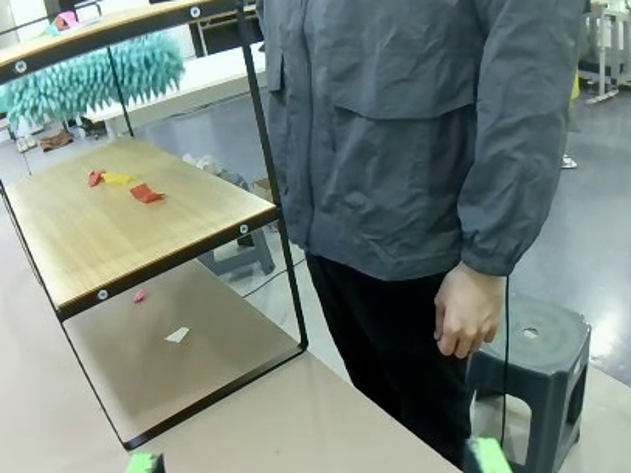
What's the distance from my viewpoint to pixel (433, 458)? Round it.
42 centimetres
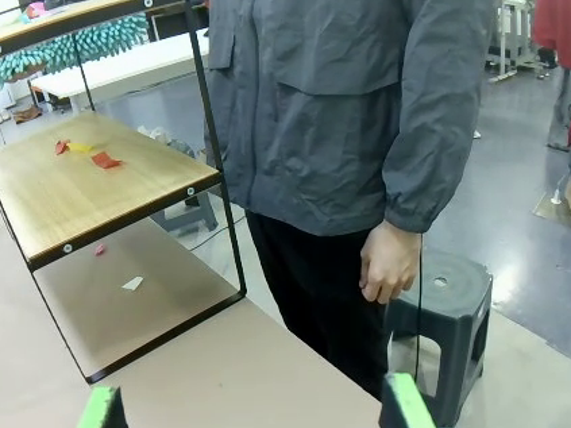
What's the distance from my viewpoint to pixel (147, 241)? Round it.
69 centimetres
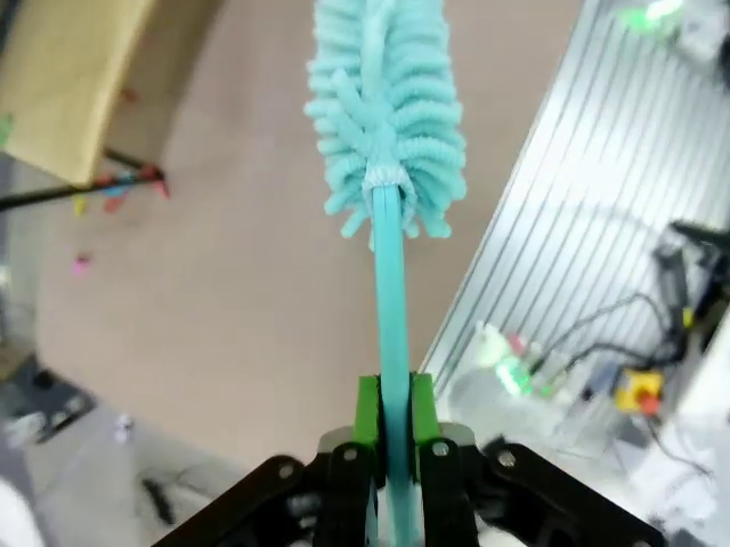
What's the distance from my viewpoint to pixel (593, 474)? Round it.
73 centimetres
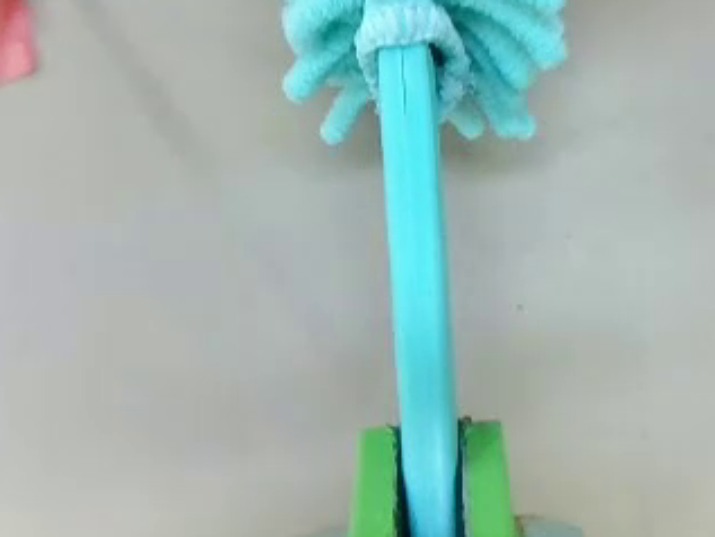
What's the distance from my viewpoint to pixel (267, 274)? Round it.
25 centimetres
